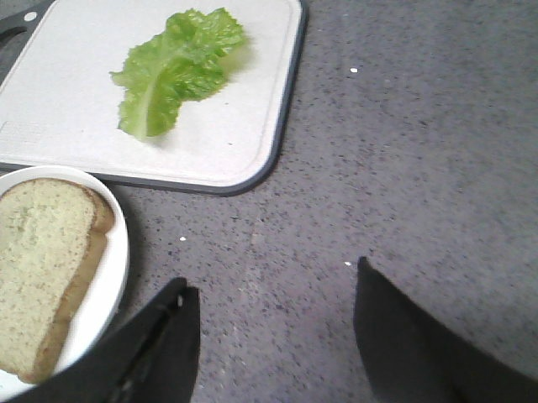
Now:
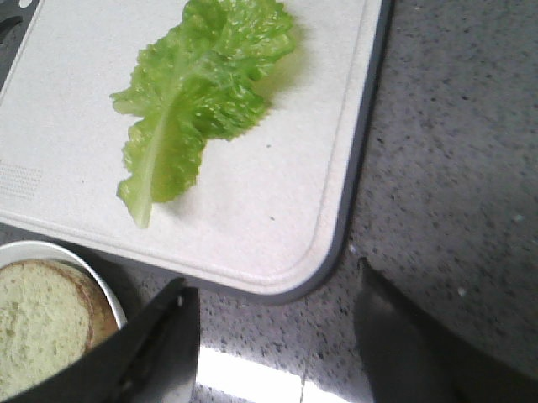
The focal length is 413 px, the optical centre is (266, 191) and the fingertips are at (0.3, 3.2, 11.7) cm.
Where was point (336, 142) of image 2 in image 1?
[271, 99]
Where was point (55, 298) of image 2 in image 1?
[63, 200]
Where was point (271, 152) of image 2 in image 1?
[228, 106]
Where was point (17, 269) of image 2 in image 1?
[29, 185]
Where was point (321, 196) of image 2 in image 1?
[262, 129]
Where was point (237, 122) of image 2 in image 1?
[204, 89]
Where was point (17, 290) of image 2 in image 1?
[28, 199]
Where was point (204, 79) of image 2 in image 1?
[184, 58]
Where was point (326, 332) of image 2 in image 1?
[266, 206]
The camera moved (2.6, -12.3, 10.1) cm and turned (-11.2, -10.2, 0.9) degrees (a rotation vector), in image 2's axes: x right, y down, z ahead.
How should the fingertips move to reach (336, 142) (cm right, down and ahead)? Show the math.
In image 1: (271, 99)
Lens distortion: small
Corrected for the turn = (271, 99) rotated by (11.2, 10.2, -0.9) degrees = (346, 6)
Disparity in y = 6 - 142 = -136 px
Pixels from centre = 6 - 191 = -185 px
Depth = (focal length * move down - pixels from centre * move ahead) / disparity = (413 * (-12.3) - (-185) * 10.1) / (-136) = (-5079.9 - (-1868.5)) / (-136) = -3211.4 / (-136) = 23.6 cm
Right of the camera = (x - centre x) * depth / focal length = (336 - 266) * 23.6 / 413 = 4.0 cm
Down from the camera = (y - centre y) * depth / focal length = (142 - 191) * 23.6 / 413 = -2.8 cm
Offset = (right, down, depth) - fingertips = (4.0, -2.8, 23.6) - (0.3, 3.2, 11.7) = (3.7, -6.0, 11.9) cm
Is that point where the fingertips would close? no
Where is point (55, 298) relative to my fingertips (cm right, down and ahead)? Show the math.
In image 1: (63, 200)
Lens distortion: small
Corrected for the turn = (63, 200) rotated by (11.2, 10.2, -0.9) degrees = (145, 123)
Disparity in y = 123 - 298 = -175 px
Pixels from centre = 123 - 191 = -68 px
Depth = (focal length * move down - pixels from centre * move ahead) / disparity = (413 * (-12.3) - (-68) * 10.1) / (-175) = (-5079.9 - (-686.8)) / (-175) = -4393.1 / (-175) = 25.1 cm
Right of the camera: about -12.7 cm
Down from the camera: about 6.4 cm
Offset = (right, down, depth) - fingertips = (-12.7, 6.4, 25.1) - (0.3, 3.2, 11.7) = (-13.0, 3.2, 13.4) cm
Is that point where the fingertips would close? no
